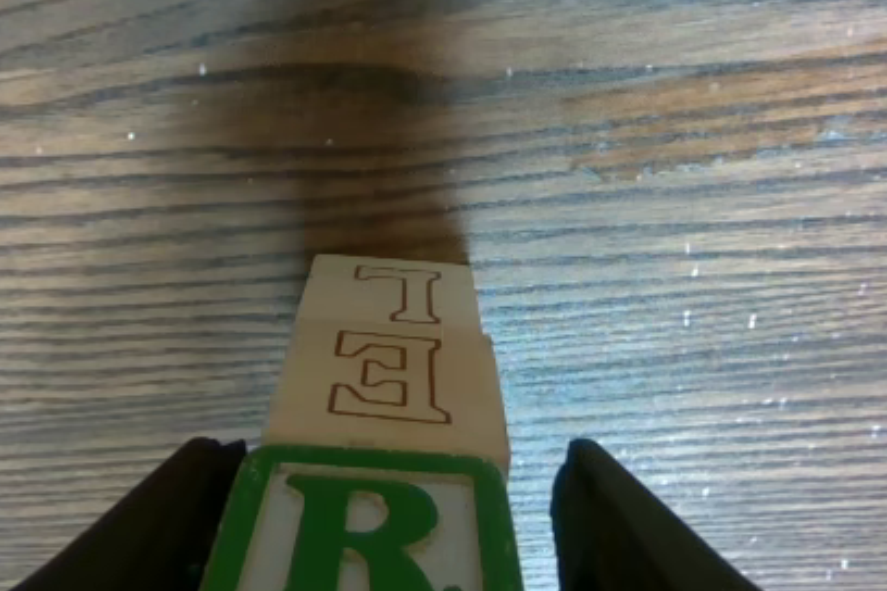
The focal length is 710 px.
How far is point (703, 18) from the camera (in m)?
0.120
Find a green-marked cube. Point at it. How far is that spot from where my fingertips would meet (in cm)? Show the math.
Where the fingertips would meet: pixel (369, 480), depth ≈ 9.5 cm
Green-marked cube: pixel (366, 533), depth ≈ 7.0 cm
Forward = object depth − fingertip depth = 7.0 − 9.5 = -2.5 cm
Right of the fingertips ≈ 0.0 cm
Down from the fingertips ≈ -0.4 cm
Straight-line distance = √(forward² + right² + down²) = √((-2.5)² + 0.0² + (-0.4)²) = 2.5 cm
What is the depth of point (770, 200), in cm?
13.0
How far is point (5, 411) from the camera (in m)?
0.159
